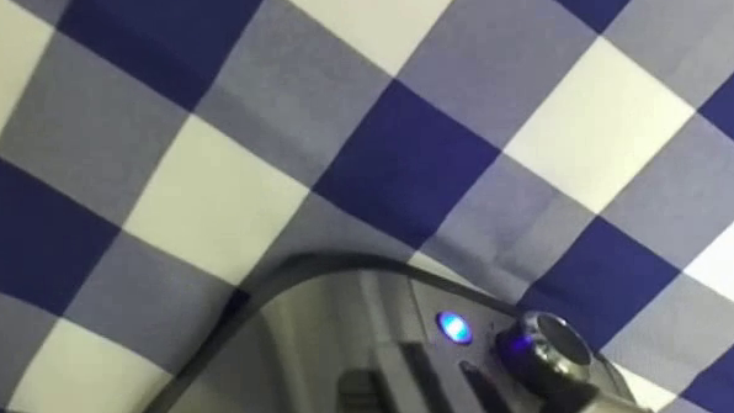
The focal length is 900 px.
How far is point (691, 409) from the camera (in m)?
0.34
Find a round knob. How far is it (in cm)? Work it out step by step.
Pixel: (543, 351)
Endpoints: (515, 325), (573, 383)
Apparent size = √((573 − 515)² + (383 − 325)²) = 82 px
Actual size ≈ 2.2 cm
Distance from the camera = focal length × actual size ÷ apparent size = 900 × 2.2 ÷ 82 = 24.1 cm
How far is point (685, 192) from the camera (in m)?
0.28
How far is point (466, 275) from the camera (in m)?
0.30
